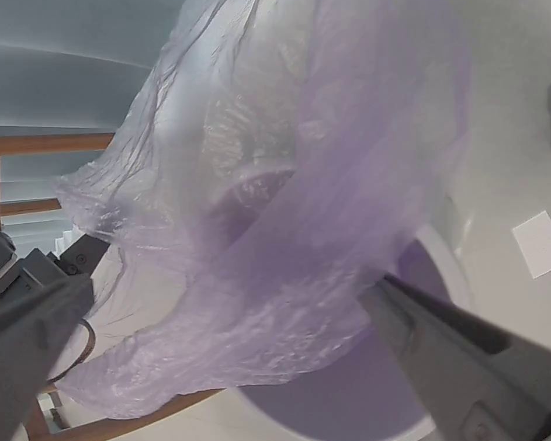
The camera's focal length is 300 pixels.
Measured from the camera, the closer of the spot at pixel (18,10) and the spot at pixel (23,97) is the spot at pixel (18,10).
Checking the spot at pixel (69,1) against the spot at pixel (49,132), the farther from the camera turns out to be the spot at pixel (49,132).
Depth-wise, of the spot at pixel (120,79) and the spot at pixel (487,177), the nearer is the spot at pixel (487,177).
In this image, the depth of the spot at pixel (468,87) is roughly 31.6 cm.
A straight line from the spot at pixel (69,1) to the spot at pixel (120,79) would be 20.0 cm long.
